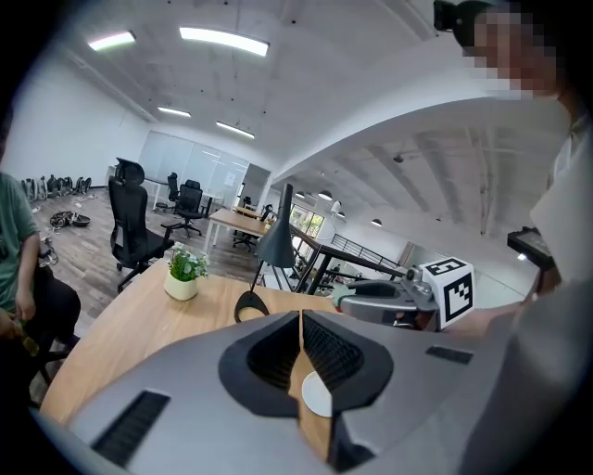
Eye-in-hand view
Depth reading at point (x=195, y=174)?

3.86 m

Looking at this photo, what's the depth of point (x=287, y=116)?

3.00 m

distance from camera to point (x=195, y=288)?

0.45 m

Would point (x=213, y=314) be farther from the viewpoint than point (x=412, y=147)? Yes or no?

no

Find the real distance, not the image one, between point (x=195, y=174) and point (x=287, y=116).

3.49 m

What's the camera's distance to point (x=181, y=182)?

3.69 m

